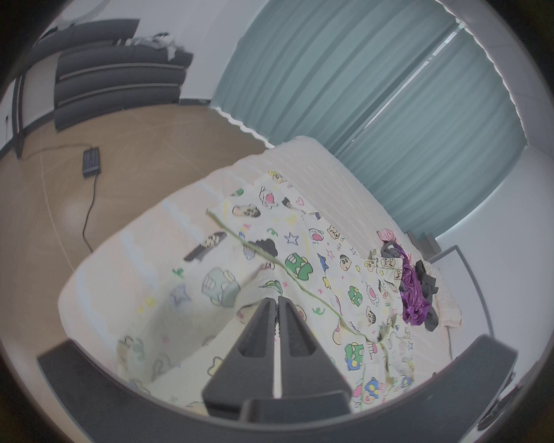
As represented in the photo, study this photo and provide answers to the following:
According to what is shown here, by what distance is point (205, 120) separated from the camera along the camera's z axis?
4.080ft

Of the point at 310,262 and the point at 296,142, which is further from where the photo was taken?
the point at 296,142

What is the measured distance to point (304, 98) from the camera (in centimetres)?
120.8

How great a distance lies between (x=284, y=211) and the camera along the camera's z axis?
0.301m

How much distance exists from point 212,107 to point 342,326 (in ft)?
7.483

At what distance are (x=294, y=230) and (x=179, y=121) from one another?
1.435 m

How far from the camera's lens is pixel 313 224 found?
353 millimetres

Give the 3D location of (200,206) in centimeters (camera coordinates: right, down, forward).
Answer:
(-11.8, -2.3, 21.7)

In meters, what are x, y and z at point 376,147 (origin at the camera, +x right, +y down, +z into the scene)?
(0.973, -0.725, 1.194)

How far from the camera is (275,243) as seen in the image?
248mm

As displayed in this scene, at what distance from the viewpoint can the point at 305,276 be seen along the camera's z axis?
22.9 centimetres

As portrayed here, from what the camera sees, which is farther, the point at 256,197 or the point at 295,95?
the point at 295,95

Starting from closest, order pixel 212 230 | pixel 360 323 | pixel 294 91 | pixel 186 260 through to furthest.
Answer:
pixel 186 260 → pixel 212 230 → pixel 360 323 → pixel 294 91

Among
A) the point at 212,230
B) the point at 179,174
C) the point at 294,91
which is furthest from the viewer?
the point at 294,91

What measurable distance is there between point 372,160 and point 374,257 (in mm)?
1310

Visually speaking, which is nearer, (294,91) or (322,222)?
(322,222)

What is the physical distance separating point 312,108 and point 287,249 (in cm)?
156.5

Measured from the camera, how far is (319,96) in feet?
3.786

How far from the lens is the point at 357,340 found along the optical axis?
20.5 centimetres

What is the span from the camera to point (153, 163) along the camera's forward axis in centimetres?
66.4

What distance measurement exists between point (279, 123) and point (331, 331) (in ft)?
5.772

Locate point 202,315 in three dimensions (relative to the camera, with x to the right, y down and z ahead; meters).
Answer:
(-0.074, 0.094, 0.125)

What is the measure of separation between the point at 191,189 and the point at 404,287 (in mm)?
687
